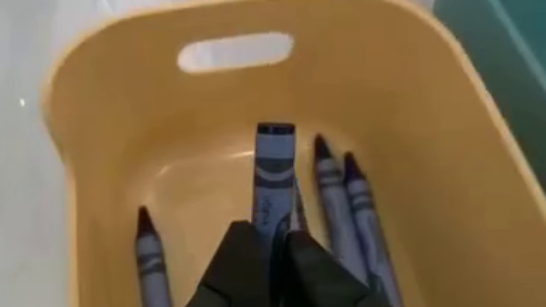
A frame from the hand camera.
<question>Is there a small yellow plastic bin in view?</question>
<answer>Yep.</answer>
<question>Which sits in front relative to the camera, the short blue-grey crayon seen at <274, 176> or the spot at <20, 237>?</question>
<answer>The short blue-grey crayon seen at <274, 176>.</answer>
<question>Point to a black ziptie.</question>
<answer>Not in view.</answer>
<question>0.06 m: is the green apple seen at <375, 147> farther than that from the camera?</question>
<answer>Green apple not found.</answer>
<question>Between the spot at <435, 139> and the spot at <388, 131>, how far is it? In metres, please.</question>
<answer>0.021 m.</answer>
